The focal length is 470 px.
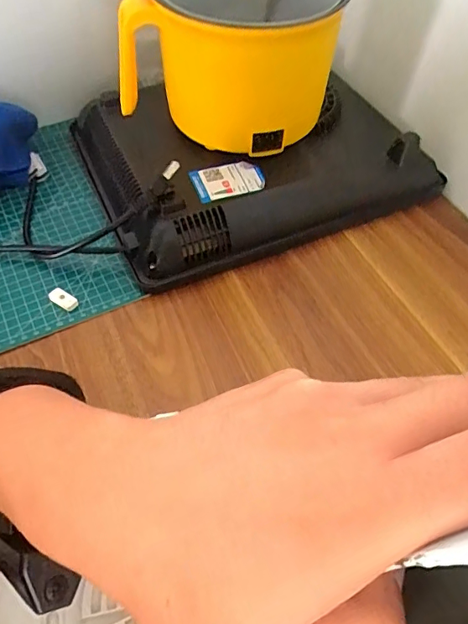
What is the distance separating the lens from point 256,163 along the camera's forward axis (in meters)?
0.45

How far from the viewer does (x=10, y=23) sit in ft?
1.56

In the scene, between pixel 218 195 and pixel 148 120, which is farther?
pixel 148 120

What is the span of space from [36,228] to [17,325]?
0.390 ft

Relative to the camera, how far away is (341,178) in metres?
0.49

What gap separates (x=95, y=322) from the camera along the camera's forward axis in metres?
0.41

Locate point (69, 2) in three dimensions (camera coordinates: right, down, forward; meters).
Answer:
(-0.173, -0.325, 0.494)

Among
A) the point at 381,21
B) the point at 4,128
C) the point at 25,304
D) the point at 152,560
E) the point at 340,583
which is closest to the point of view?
the point at 340,583

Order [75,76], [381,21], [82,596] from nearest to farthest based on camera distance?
[82,596]
[381,21]
[75,76]

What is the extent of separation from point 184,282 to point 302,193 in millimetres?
144

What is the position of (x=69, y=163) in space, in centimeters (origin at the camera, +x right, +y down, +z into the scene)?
(-18.9, -17.0, 54.1)

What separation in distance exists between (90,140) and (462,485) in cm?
53.9

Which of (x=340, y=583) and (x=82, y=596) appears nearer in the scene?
(x=340, y=583)

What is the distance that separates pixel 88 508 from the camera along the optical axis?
155mm

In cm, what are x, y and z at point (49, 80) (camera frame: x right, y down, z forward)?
(-25.8, -32.4, 65.8)

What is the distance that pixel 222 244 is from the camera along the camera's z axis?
0.44 m

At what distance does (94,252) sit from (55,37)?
0.31 meters

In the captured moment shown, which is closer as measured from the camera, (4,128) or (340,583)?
(340,583)

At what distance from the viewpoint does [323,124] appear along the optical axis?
0.51 m

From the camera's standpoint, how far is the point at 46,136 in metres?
0.57

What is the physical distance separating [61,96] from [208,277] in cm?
47.3

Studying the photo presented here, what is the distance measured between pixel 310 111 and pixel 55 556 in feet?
1.35

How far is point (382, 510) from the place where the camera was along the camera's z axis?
11.7 centimetres
